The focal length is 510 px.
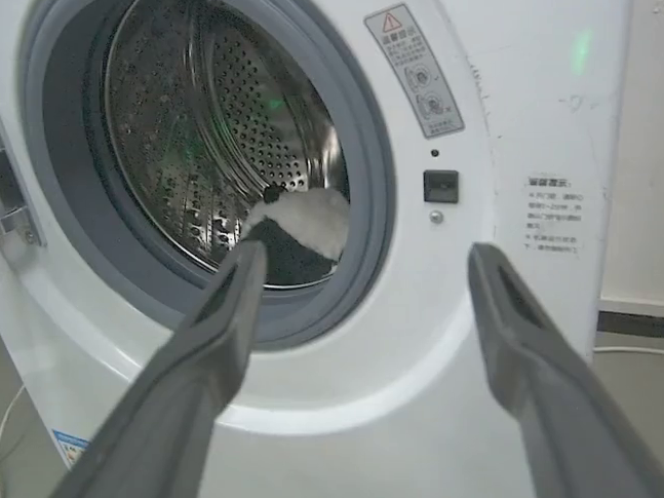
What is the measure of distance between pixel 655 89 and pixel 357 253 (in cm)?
59.0

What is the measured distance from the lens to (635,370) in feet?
2.607

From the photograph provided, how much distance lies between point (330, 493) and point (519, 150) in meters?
0.375

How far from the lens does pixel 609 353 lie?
0.832 metres

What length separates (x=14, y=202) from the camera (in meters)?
0.492

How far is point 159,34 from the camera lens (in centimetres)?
51.4

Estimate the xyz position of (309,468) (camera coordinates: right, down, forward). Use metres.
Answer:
(-0.021, 0.207, 0.481)

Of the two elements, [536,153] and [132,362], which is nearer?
[536,153]

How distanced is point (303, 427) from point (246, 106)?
433 mm

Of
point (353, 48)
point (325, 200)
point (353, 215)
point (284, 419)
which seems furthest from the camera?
point (325, 200)

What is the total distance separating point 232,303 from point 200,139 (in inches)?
22.72

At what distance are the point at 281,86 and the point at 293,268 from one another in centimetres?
26.4

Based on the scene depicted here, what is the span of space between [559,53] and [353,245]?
18.3 centimetres

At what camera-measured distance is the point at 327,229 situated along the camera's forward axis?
1.934 ft

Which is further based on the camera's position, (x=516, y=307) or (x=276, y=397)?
(x=276, y=397)

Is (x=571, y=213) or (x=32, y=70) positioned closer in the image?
(x=571, y=213)

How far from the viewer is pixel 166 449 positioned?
0.228 feet

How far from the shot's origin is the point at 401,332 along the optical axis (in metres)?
0.388

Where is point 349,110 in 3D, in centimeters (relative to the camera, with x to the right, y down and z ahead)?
(1.1, -8.9, 31.7)

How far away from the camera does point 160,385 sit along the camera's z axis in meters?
0.078

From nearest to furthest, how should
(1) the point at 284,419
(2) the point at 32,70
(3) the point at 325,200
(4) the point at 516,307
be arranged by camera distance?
(4) the point at 516,307 → (2) the point at 32,70 → (1) the point at 284,419 → (3) the point at 325,200

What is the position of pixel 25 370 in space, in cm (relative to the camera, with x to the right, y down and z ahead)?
(-36.3, 14.3, 60.8)

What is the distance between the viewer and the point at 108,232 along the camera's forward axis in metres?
0.507
